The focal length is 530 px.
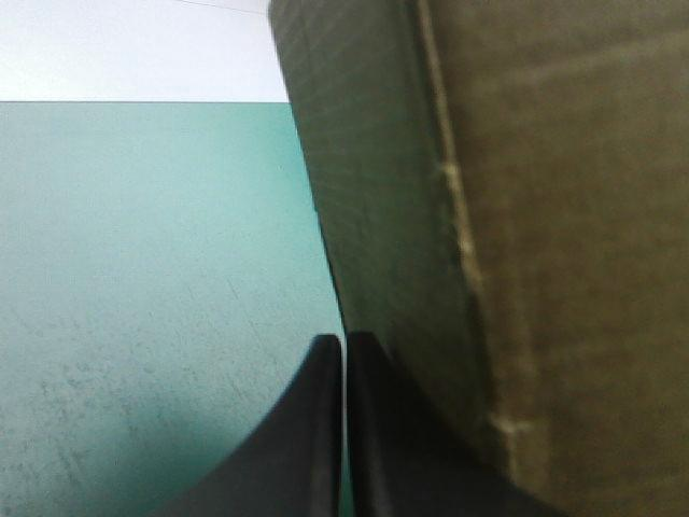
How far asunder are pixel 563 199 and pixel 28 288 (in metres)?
0.44

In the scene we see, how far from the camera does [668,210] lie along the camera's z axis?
0.07 m

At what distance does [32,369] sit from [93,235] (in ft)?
0.44

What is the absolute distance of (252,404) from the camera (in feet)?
1.49

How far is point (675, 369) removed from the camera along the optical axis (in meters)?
0.07

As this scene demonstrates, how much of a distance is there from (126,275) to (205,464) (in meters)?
0.17

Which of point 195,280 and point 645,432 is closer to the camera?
point 645,432

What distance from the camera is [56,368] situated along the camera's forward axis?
0.39m

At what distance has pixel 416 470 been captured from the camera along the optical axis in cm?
6.7

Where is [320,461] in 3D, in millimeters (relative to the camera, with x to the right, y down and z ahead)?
(-3, 30, 70)

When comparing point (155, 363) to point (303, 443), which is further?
point (155, 363)

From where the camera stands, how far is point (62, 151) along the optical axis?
51.5cm

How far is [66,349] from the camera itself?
398 mm

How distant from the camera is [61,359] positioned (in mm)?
392

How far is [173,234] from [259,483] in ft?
1.61

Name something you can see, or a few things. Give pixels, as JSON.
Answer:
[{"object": "board", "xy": [518, 215]}]

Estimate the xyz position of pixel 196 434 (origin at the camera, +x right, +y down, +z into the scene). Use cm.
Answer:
(-11.0, 15.5, 41.0)
